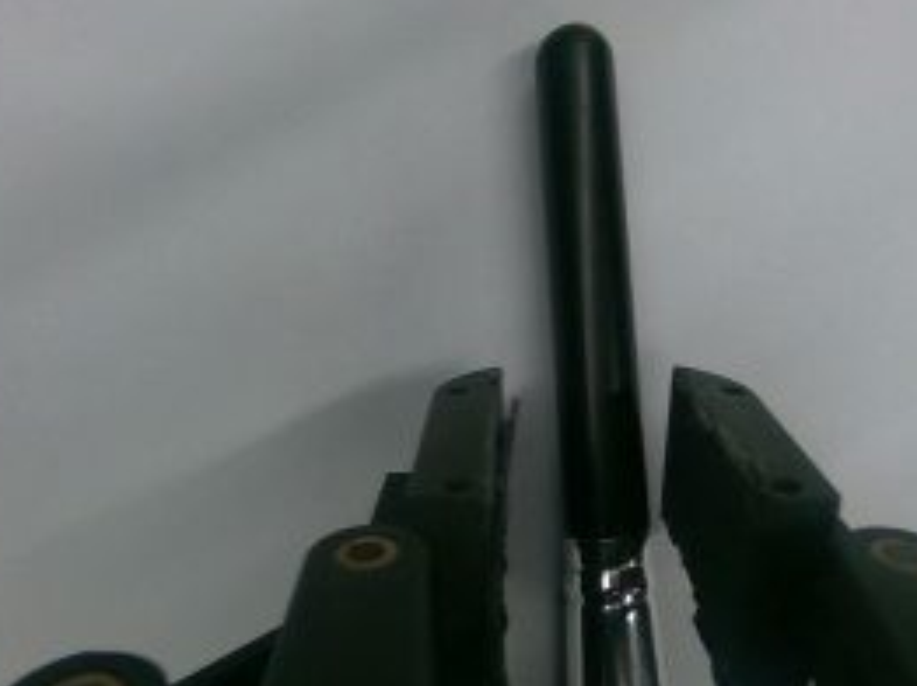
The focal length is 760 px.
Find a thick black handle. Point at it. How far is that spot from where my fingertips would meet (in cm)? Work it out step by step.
Where the fingertips would meet: pixel (586, 435), depth ≈ 11.4 cm
Thick black handle: pixel (589, 316), depth ≈ 9.5 cm
Forward = object depth - fingertip depth = 9.5 - 11.4 = -1.9 cm
Right of the fingertips ≈ -0.1 cm
Down from the fingertips ≈ -1.6 cm
Distance = √(forward² + right² + down²) = √((-1.9)² + (-0.1)² + (-1.6)²) = 2.5 cm
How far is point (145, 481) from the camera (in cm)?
11.1
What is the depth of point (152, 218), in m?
0.12
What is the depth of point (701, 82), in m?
0.12
